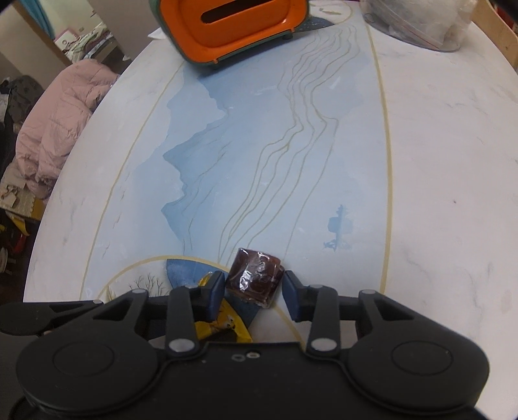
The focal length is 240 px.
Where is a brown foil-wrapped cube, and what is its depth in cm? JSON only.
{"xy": [254, 282], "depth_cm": 14.1}
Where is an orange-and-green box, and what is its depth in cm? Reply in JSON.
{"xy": [240, 25], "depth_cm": 22.8}
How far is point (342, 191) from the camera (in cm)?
18.3
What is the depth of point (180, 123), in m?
0.260
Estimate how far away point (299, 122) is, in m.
0.216
